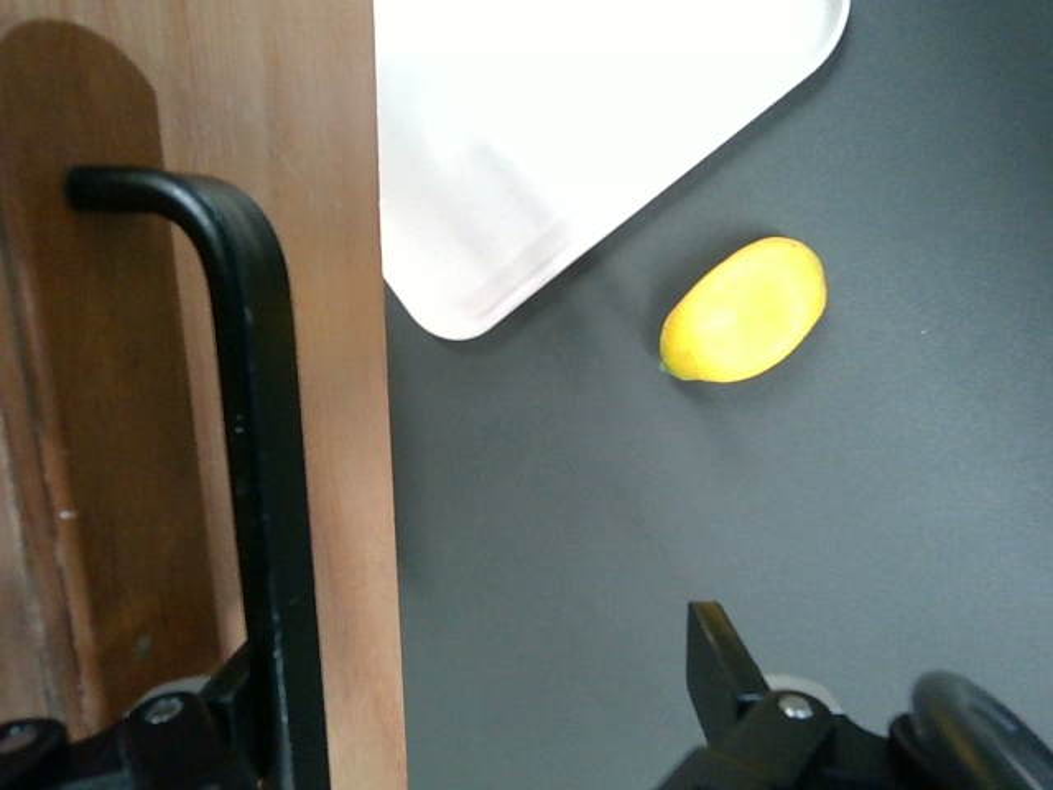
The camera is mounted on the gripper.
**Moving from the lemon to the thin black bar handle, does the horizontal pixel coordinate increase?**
No.

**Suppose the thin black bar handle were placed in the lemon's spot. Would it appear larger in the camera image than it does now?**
No.

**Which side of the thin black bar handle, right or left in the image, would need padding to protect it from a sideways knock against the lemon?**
Right.

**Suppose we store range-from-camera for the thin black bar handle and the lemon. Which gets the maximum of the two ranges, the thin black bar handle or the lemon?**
The lemon.

